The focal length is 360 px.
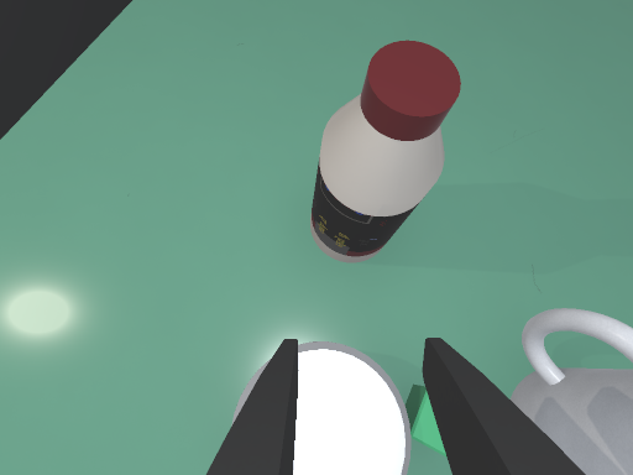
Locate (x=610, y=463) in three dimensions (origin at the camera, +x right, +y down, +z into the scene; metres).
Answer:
(0.113, 0.087, 0.139)

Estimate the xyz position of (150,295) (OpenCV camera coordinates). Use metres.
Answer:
(-0.099, 0.034, 0.215)

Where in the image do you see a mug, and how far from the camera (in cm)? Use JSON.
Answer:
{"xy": [581, 396], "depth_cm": 16.4}

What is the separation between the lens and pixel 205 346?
20.8 cm

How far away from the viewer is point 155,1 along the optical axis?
289 millimetres

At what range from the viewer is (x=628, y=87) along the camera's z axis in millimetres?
295

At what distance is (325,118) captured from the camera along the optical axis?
264mm

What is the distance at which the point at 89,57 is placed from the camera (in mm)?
267

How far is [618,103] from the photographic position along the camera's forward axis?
28.8 centimetres

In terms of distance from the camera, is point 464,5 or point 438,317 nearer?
point 438,317

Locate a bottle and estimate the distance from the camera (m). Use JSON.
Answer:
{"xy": [382, 150], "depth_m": 0.128}

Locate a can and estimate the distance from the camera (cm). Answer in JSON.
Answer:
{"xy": [345, 415], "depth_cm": 17.0}

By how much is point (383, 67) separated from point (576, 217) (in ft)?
0.703

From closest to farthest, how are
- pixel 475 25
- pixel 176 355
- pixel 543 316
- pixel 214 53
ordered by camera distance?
pixel 543 316 → pixel 176 355 → pixel 214 53 → pixel 475 25

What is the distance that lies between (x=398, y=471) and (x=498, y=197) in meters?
0.184

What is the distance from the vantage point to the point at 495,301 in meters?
0.229

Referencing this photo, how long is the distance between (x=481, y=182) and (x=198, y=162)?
19.7cm

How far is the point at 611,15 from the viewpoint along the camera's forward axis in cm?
32.0

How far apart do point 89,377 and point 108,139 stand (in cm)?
15.2

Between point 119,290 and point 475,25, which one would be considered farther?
point 475,25
